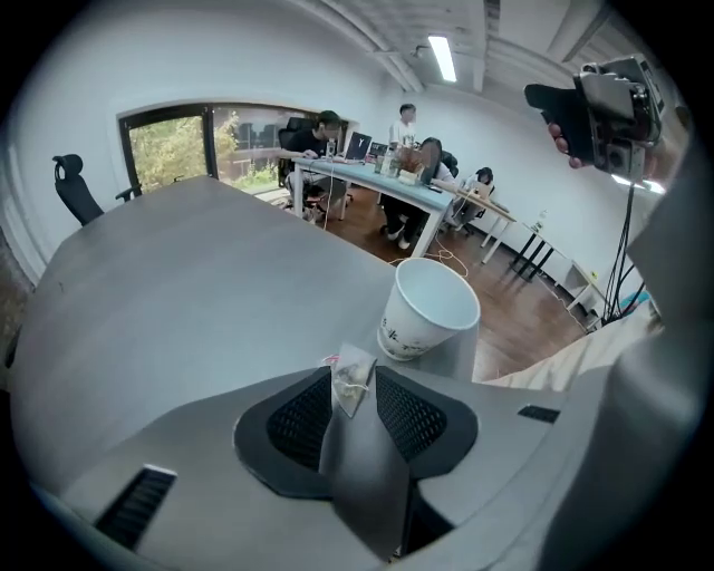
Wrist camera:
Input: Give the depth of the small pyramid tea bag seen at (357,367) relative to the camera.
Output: Around 0.150 meters.
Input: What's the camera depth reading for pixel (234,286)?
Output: It's about 0.188 meters away.
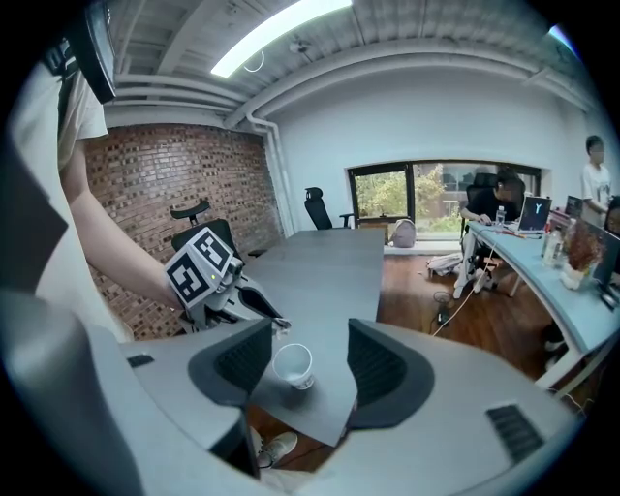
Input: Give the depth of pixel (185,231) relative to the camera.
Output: Around 0.909 meters.
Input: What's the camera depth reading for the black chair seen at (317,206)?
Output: It's about 1.754 meters away.
